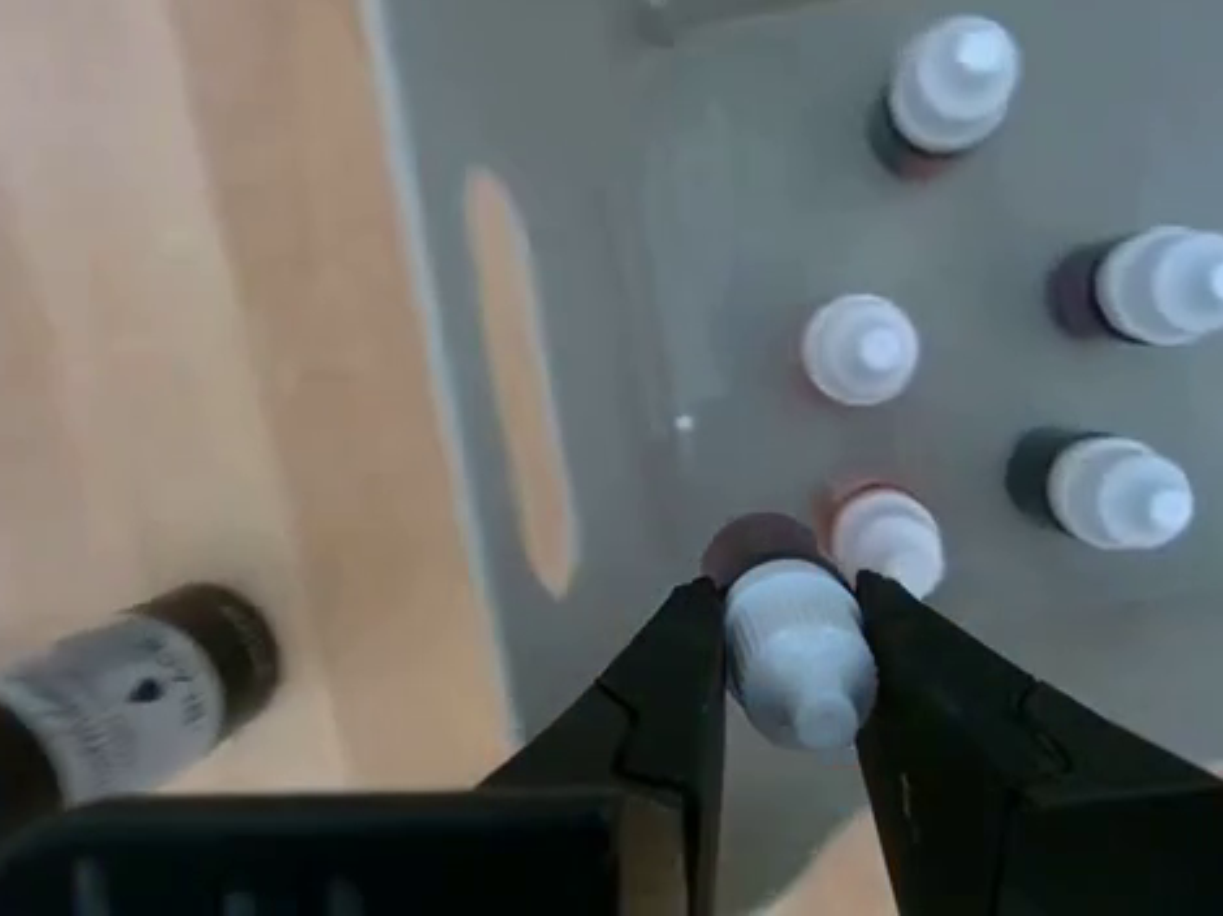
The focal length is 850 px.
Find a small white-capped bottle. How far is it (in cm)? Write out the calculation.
Location: (862, 334)
Edges: (802, 350), (919, 350)
Apparent span = 919 - 802 = 117 px
True span ~ 2.1 cm
Distance from the camera = focal length * true span / apparent span = 850 * 2.1 / 117 = 15.3 cm
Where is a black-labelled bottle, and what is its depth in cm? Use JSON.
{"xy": [53, 735], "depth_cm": 13.0}
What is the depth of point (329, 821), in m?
0.04
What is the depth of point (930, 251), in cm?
16.0
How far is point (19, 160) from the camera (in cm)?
18.2
